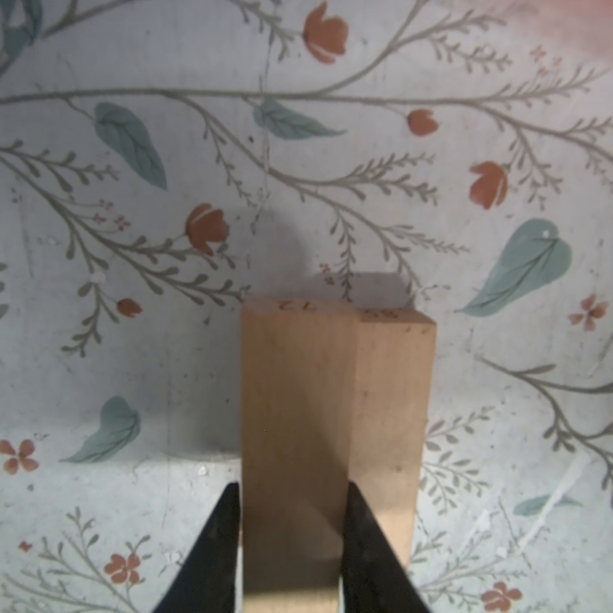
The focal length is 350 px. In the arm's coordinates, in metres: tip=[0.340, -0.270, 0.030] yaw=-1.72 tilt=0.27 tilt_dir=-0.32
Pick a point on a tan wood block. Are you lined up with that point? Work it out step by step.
Tan wood block: pixel (283, 565)
Going straight down, the gripper lands at: (286, 506)
Offset right in the image ≈ -0.001 m
Offset up in the image ≈ -0.006 m
Image right, in the arm's axes = (cos(yaw), sin(yaw)) = (cos(-1.72), sin(-1.72)) = (-0.149, -0.989)
Image up, in the arm's axes = (-sin(yaw), cos(yaw)) = (0.989, -0.149)
Move = offset right · image right + offset up · image up = -0.001 · (-0.149, -0.989) + (-0.006) · (0.989, -0.149) = (-0.006, 0.002) m
New position = tip + move = (0.340, -0.270) + (-0.006, 0.002) = (0.334, -0.268) m
Distance to move = √((-0.006)² + 0.002²) = 0.006 m
Lined up (within 0.02 m)? 0.006 < 0.02, so yes
